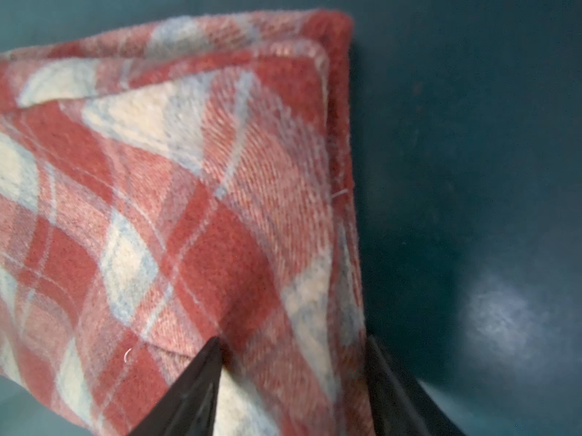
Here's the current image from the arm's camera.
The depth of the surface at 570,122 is 6 cm.
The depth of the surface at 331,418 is 8 cm.
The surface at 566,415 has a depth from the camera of 8 cm.
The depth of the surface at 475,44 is 7 cm.
